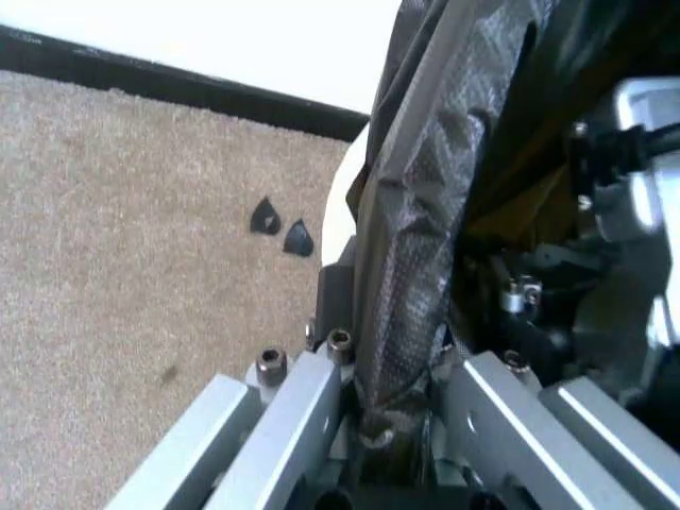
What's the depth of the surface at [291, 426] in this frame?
7.0 centimeters
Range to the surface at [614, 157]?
11.0 centimeters
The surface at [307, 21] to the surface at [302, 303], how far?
29.0 centimeters
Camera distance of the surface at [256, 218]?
51.9 centimeters
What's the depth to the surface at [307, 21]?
45.6 centimeters
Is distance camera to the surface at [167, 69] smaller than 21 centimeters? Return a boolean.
false
